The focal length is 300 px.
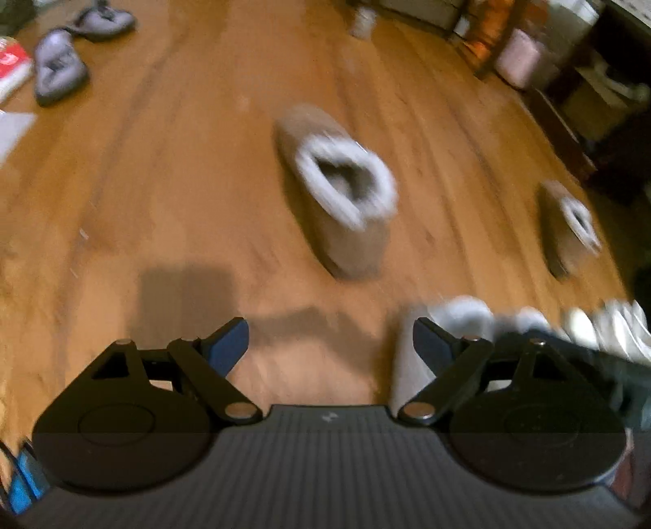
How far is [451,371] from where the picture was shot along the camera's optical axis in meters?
0.075

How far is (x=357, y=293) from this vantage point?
0.317 m

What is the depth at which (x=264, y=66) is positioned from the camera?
471 millimetres

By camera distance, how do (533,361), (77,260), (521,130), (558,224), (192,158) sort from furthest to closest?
1. (521,130)
2. (558,224)
3. (192,158)
4. (77,260)
5. (533,361)

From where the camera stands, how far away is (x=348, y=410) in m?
0.063

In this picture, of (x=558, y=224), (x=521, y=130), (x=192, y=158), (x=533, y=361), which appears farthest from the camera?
(x=521, y=130)

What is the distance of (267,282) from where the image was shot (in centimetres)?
29.7

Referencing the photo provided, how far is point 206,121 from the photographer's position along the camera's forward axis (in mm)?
374

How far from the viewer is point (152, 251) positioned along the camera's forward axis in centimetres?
27.6

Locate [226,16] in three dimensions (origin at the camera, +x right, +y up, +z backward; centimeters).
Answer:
(-26.3, 61.7, -56.1)

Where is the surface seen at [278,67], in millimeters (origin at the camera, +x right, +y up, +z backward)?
(-94, 350, -478)

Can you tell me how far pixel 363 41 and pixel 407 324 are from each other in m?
0.707

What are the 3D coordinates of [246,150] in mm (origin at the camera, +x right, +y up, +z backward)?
(-107, 138, -366)

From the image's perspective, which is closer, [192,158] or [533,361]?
[533,361]

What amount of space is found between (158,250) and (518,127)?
34.21 inches

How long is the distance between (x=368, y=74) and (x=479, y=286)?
0.469 meters

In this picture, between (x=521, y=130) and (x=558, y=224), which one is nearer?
(x=558, y=224)

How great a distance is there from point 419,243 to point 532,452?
0.341m

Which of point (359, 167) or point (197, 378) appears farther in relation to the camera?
point (359, 167)

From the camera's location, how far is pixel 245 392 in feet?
0.804

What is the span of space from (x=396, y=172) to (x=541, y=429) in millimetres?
408

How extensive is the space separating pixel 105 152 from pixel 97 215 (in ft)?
0.348

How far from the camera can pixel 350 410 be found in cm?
6.3
